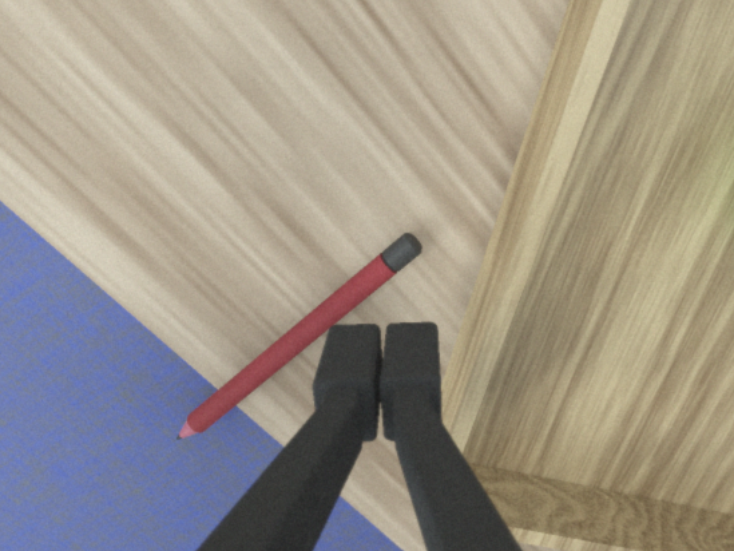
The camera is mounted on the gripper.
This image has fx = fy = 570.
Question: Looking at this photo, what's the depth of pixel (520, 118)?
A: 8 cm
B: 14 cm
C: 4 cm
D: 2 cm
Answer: B

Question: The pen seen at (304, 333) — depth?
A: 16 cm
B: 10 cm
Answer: A

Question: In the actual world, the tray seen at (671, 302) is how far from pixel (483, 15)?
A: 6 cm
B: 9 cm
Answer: B

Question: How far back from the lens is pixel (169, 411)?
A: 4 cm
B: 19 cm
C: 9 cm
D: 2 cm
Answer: B

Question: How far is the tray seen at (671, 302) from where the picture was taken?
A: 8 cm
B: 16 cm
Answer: B

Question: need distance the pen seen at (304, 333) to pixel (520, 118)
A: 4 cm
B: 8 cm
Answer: B

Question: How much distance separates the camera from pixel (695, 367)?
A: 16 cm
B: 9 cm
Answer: A

